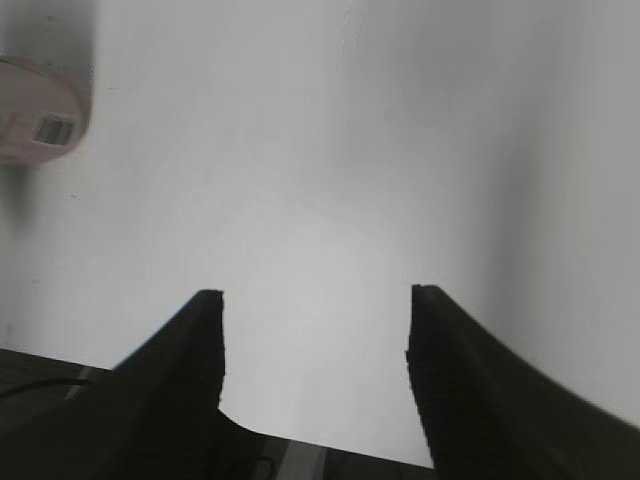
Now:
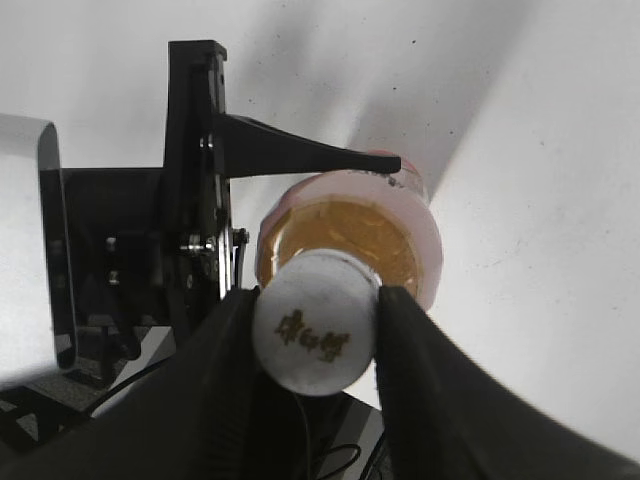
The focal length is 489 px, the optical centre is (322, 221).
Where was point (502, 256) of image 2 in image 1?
[185, 177]
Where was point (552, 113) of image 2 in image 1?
[172, 32]
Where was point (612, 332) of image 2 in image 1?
[304, 216]
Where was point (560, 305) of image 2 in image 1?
[251, 207]
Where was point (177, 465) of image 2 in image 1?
on the gripper
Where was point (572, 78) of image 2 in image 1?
out of view
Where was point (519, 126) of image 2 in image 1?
[151, 52]
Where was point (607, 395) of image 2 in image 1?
[325, 279]
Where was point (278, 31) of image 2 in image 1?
out of view
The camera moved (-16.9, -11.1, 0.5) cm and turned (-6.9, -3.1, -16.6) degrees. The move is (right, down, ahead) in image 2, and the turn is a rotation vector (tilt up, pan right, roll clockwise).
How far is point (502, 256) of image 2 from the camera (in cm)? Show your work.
In image 1: (185, 177)
Lens distortion: small
With the camera's turn undone = (185, 177) rotated by (6.9, 3.1, 16.6) degrees = (237, 84)
Parallax in x = 237 - 502 = -265 px
Pixels from centre = 237 - 322 = -85 px
Depth = (focal length * move right - pixels from centre * move ahead) / parallax = (489 * (-16.9) - (-85) * 0.5) / (-265) = (-8264.1 - (-42.5)) / (-265) = -8221.6 / (-265) = 31.0 cm
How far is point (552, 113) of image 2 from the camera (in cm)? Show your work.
In image 1: (172, 32)
Lens distortion: small
With the camera's turn undone = (172, 32) rotated by (6.9, 3.1, 16.6) degrees = (263, -70)
Parallax in x = 263 - 552 = -289 px
Pixels from centre = 263 - 322 = -59 px
Depth = (focal length * move right - pixels from centre * move ahead) / parallax = (489 * (-16.9) - (-59) * 0.5) / (-289) = (-8264.1 - (-29.5)) / (-289) = -8234.6 / (-289) = 28.5 cm
